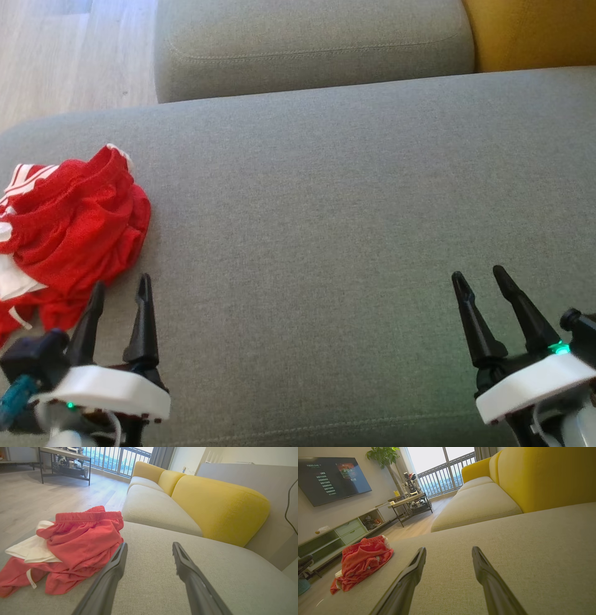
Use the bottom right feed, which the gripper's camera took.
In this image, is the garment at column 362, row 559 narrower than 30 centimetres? yes
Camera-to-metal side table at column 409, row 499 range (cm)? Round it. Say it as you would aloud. two hundred eleven centimetres
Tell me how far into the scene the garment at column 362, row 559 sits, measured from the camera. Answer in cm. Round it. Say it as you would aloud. thirty-seven centimetres
